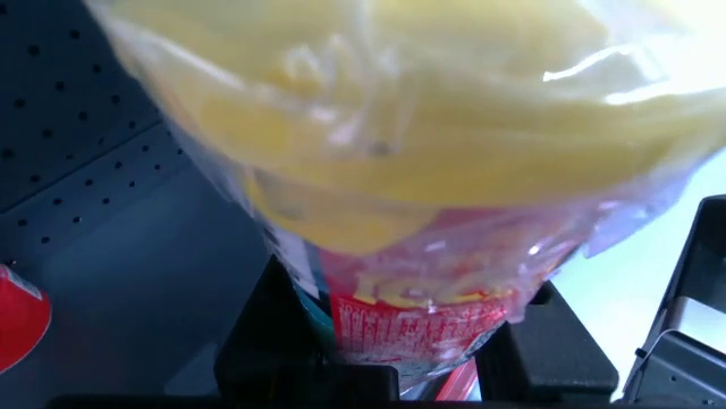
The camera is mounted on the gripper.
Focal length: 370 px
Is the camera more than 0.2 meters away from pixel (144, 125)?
Yes.
